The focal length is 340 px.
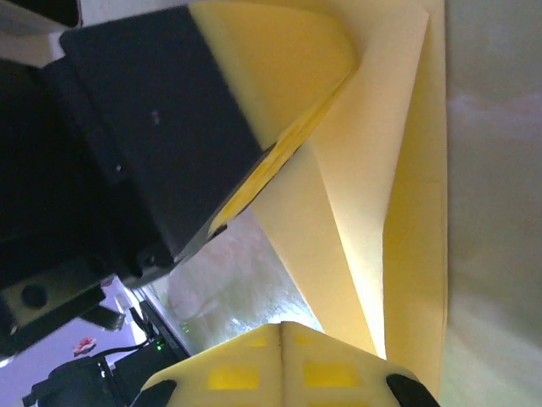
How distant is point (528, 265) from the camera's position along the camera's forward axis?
0.075 meters

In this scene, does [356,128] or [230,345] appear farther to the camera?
[356,128]

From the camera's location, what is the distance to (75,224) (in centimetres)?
8.6

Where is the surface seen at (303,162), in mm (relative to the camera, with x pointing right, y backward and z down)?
(12, -126, -15)

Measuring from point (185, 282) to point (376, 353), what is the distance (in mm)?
207

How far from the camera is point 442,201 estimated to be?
87 mm

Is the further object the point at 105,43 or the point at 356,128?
the point at 356,128

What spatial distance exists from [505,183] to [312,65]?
51mm

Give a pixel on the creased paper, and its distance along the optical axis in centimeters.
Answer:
(403, 213), 9.7 centimeters

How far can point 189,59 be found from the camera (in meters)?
0.073

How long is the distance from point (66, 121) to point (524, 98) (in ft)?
0.341

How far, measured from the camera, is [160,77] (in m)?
0.075

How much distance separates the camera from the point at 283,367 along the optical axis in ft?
0.218

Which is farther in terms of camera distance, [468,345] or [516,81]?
[468,345]

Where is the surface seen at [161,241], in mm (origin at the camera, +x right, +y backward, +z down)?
(-28, -88, 10)

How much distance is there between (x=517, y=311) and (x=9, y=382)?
74.8cm

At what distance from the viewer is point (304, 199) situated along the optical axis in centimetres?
13.2

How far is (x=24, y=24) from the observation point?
11.0 centimetres
